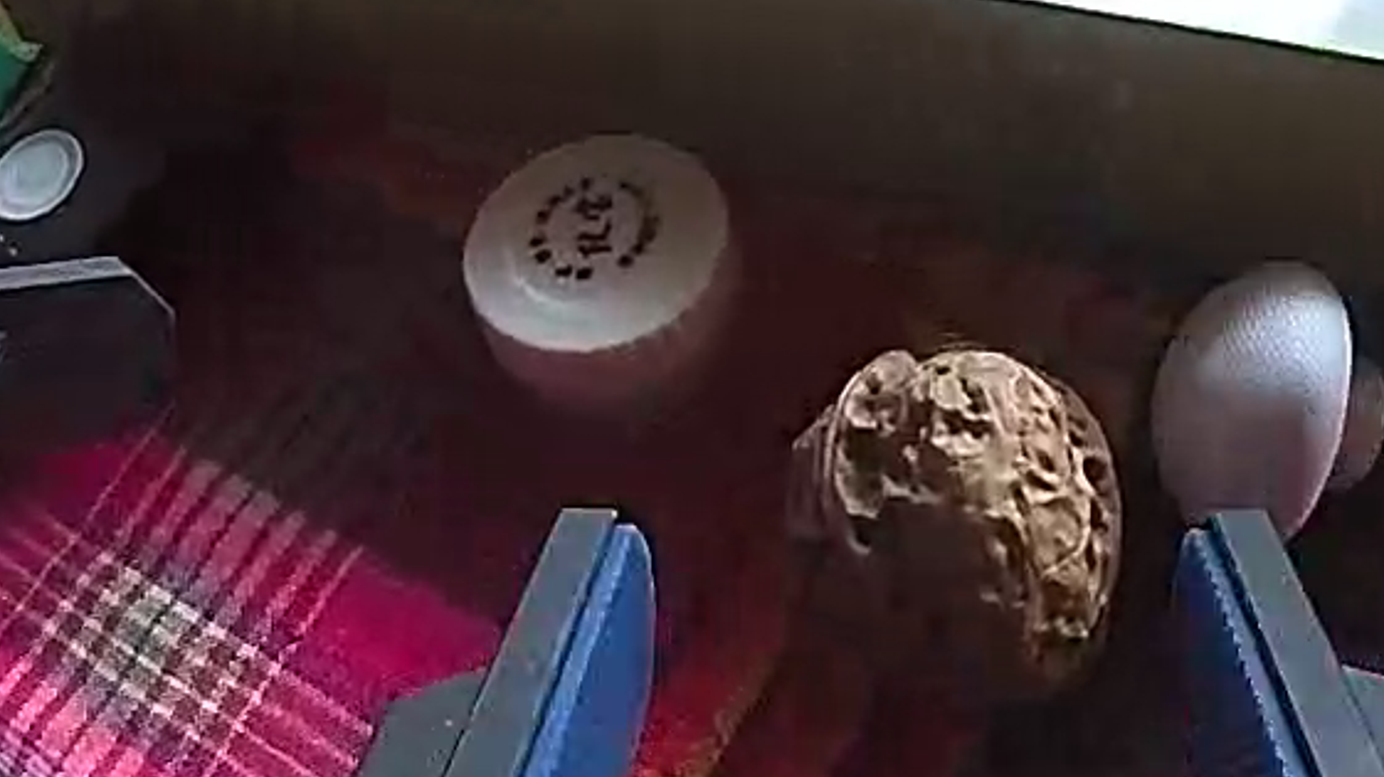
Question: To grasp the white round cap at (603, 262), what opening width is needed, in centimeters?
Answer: Looks like 2.7 cm.

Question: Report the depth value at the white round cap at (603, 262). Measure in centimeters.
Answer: Roughly 14.3 cm from the viewpoint.

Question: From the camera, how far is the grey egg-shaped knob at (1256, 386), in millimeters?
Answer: 121 mm or so.

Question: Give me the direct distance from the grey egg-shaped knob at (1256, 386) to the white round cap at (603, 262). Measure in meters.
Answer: Somewhere around 0.062 m.

